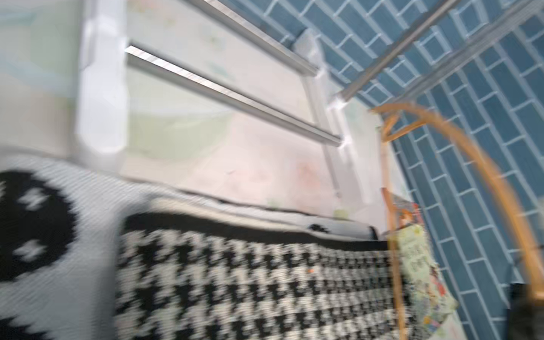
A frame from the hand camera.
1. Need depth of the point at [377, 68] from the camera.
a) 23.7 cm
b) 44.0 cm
b)
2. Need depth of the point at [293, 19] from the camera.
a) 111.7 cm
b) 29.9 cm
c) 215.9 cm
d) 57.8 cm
d)
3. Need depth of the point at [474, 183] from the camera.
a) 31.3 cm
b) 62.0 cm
b)
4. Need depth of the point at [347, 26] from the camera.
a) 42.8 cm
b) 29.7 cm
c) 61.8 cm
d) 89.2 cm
c)
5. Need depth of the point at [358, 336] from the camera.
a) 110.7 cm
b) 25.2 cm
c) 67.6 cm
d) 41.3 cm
b)
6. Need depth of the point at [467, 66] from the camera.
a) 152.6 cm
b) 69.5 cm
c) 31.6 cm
b)
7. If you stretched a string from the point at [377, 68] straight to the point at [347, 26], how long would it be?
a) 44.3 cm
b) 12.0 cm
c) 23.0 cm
c)
